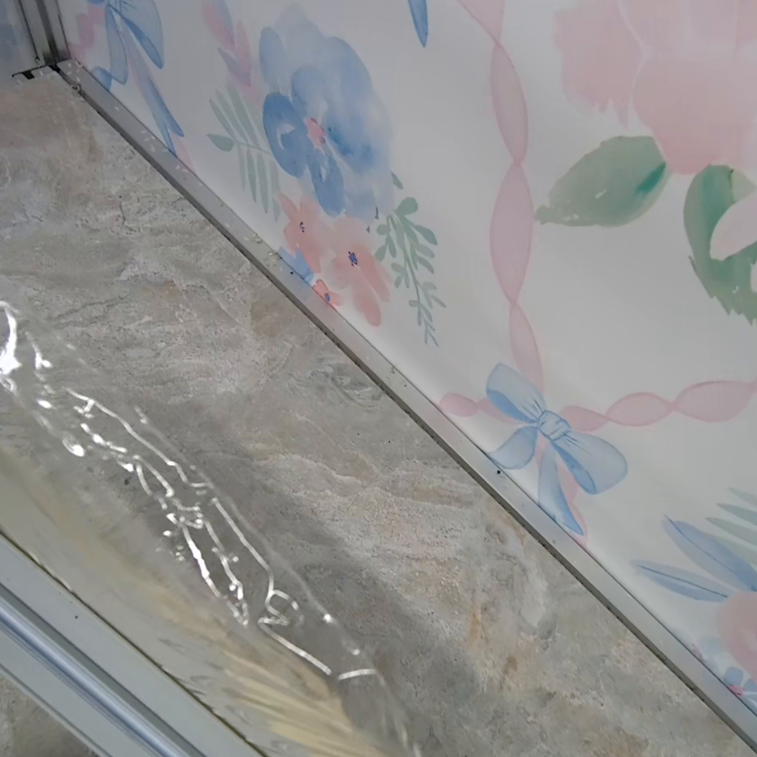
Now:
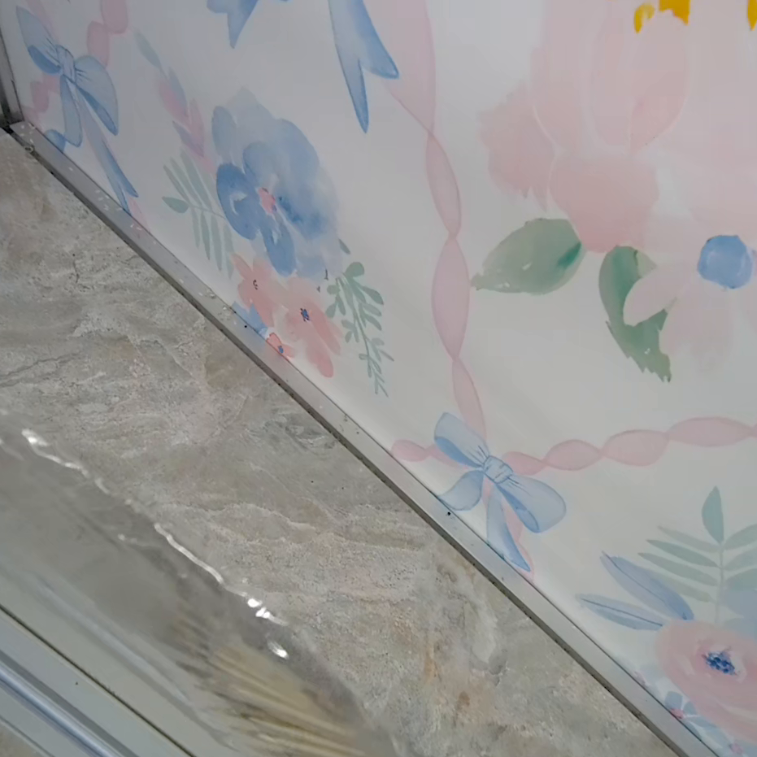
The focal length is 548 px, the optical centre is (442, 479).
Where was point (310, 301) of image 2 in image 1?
[358, 243]
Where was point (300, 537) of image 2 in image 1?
[346, 490]
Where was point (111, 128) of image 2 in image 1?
[157, 60]
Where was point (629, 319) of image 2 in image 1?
[717, 253]
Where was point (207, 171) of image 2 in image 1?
[254, 102]
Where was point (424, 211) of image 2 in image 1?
[486, 135]
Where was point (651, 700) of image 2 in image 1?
[709, 675]
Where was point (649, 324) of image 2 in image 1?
[740, 257]
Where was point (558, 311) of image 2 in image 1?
[633, 246]
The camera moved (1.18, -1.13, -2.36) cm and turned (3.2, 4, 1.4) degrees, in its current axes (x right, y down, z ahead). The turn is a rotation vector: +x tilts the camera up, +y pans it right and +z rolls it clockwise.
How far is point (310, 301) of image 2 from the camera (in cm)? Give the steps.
In image 1: (358, 243)
Lens distortion: small, but non-square pixels can throw off triangulation
Depth: about 53.5 cm
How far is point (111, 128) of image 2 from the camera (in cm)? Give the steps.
In image 1: (157, 60)
Lens distortion: small, but non-square pixels can throw off triangulation
Depth: about 55.4 cm
